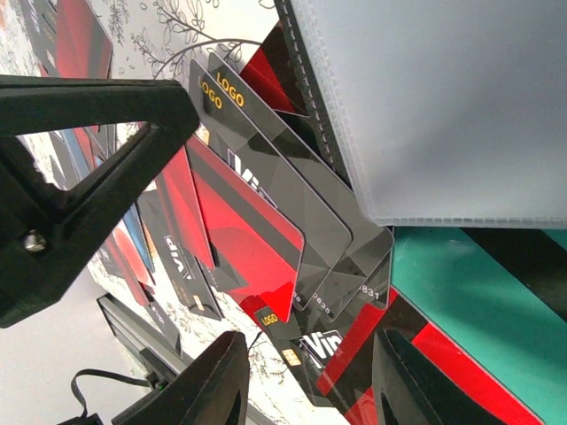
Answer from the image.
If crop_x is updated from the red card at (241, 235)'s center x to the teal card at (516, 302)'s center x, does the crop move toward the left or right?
right
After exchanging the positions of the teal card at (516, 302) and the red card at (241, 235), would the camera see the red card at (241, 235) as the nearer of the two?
yes
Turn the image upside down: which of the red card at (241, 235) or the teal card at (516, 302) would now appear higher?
the teal card
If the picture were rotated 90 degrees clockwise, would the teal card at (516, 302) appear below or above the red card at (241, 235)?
below
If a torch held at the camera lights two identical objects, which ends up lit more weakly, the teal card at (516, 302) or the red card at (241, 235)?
the red card
